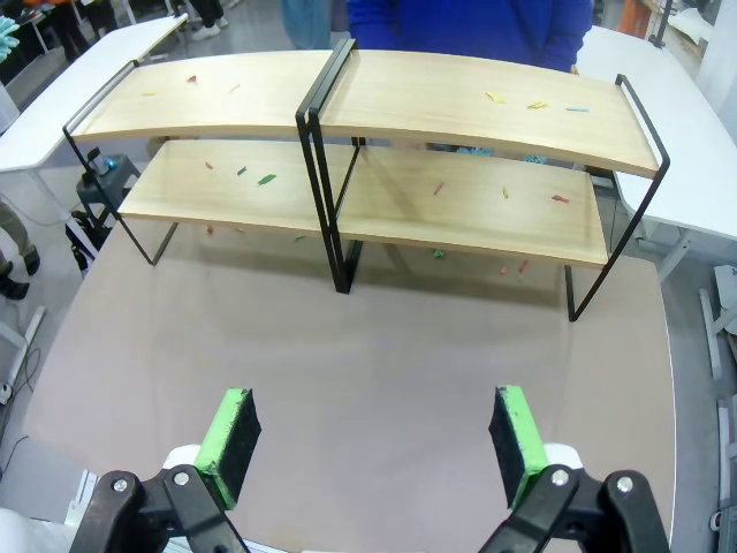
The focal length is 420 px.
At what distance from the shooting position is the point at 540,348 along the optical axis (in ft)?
2.07

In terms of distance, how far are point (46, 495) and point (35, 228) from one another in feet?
7.71

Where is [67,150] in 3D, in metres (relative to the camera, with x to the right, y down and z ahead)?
(-2.334, -1.044, 2.498)

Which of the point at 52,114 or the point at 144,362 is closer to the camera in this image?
the point at 144,362

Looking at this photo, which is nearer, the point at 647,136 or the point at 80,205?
the point at 647,136

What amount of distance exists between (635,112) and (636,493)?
0.54 meters

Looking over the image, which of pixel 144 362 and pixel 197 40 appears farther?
pixel 197 40

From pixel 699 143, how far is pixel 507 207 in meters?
0.91

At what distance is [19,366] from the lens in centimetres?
155.3

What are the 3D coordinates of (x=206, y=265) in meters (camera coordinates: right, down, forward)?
(-0.314, -0.038, 0.766)

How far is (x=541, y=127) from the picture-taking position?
0.41 m

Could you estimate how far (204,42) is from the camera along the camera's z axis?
3.15 m

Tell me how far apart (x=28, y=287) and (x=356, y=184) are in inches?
91.88

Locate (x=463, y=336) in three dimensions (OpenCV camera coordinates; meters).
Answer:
(0.153, 0.084, 0.656)

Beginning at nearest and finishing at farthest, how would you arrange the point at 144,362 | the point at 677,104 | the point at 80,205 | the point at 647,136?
the point at 647,136 < the point at 144,362 < the point at 677,104 < the point at 80,205

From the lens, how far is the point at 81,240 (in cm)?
163.3

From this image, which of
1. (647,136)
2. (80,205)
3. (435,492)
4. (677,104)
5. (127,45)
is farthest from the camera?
(80,205)

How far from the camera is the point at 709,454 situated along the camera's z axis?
3.504 ft

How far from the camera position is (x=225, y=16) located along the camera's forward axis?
11.445 ft

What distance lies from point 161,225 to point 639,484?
938mm

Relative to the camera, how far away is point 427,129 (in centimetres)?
41.2

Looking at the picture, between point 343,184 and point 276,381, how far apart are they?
12.83 inches

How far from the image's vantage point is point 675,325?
136.6 centimetres
